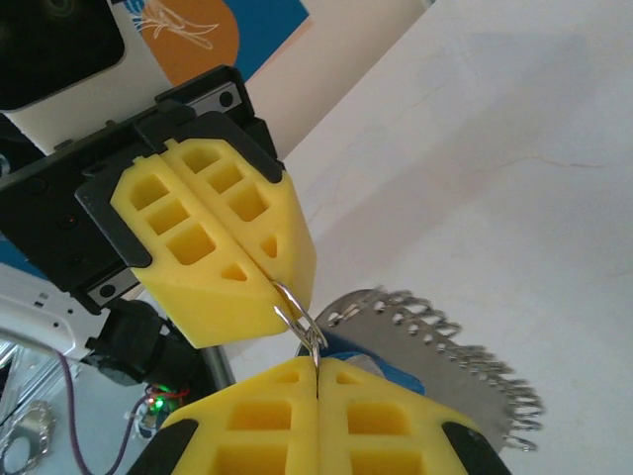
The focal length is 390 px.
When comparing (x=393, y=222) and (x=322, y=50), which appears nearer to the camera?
(x=393, y=222)

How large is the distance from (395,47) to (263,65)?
0.24m

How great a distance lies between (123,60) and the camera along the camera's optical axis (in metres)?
0.12

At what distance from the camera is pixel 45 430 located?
2.187 feet

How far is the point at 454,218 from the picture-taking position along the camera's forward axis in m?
0.41

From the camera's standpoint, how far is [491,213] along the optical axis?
1.283 feet

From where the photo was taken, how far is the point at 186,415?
65 millimetres

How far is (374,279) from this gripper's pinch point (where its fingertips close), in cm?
34.8

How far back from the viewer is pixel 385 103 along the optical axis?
62.6cm

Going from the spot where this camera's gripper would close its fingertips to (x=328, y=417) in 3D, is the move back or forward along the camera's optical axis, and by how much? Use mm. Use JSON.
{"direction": "back", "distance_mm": 29}

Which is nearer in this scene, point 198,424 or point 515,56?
point 198,424

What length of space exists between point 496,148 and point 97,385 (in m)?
0.72

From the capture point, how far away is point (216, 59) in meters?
0.67

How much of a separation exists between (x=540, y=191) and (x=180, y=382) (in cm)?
46.6

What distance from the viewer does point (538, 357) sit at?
294 millimetres

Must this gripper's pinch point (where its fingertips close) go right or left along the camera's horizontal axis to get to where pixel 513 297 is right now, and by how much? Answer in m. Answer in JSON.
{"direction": "right", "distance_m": 0.169}

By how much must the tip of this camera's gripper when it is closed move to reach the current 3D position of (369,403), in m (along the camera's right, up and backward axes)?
(0.009, 0.003, 0.023)

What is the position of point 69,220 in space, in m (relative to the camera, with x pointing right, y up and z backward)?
(-0.083, 0.006, -0.130)

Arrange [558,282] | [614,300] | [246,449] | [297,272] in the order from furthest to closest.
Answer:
1. [558,282]
2. [614,300]
3. [297,272]
4. [246,449]

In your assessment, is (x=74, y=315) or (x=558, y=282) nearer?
(x=558, y=282)

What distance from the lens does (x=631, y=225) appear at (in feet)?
1.00

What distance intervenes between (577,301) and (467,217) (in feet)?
0.44

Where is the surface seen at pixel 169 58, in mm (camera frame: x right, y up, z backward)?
(-238, 294, -635)

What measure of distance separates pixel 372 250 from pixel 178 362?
281mm

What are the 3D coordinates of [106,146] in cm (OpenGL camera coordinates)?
(-6.9, 3.0, -12.7)

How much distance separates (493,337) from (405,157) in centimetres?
27.6

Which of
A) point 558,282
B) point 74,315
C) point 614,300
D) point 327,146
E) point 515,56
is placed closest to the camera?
point 614,300
